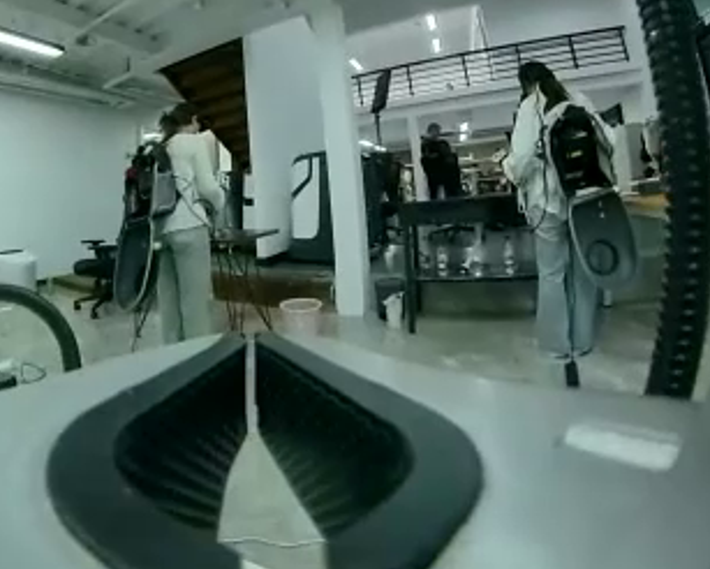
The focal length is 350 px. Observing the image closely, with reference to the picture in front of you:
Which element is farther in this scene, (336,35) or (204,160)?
(336,35)

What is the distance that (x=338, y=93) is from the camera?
248.6 cm

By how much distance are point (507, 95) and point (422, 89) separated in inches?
78.51

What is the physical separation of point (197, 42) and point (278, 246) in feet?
7.50

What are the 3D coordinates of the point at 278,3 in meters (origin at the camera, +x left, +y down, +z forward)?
(0.525, -2.374, 2.297)

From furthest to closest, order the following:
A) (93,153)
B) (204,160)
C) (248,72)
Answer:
(93,153) > (248,72) > (204,160)

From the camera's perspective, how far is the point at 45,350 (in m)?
1.83

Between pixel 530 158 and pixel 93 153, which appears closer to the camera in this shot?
pixel 530 158

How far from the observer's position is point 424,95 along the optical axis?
7719 mm

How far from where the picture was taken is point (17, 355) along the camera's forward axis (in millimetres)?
1668

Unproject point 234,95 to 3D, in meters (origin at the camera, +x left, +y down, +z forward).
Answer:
(1.433, -2.331, 3.733)

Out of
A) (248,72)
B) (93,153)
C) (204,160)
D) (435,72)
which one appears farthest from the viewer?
(435,72)

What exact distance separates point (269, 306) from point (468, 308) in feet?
5.39

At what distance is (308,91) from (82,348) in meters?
3.26

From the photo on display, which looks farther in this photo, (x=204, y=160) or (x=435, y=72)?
(x=435, y=72)

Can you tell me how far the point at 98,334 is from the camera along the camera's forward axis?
2.23 meters

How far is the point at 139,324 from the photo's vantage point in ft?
7.77

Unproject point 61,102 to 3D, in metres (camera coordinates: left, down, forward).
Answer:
(3.635, -2.100, 2.910)

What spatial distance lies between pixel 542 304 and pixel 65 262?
4.78 m

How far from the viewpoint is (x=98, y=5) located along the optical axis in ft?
6.03

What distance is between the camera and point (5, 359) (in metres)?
1.58

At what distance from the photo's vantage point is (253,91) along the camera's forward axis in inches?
112.60

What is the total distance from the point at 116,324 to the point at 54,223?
212.0 cm
